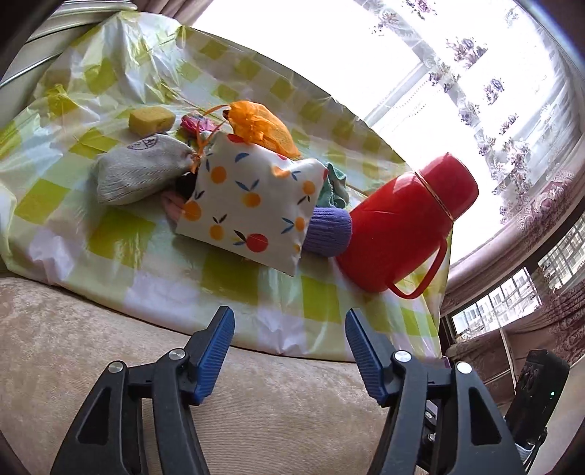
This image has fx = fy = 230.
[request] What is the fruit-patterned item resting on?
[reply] It is resting on a checked cloth.
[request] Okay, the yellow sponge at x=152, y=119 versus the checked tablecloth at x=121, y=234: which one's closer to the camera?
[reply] checked tablecloth
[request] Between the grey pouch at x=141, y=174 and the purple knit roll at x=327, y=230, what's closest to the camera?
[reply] grey pouch
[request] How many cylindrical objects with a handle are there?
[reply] There is one cylindrical object with a handle.
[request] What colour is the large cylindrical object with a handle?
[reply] Bright red
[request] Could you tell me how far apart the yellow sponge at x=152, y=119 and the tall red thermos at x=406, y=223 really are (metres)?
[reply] 0.361
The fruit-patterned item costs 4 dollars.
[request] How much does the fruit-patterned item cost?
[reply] The fruit-patterned item costs 4 dollars.
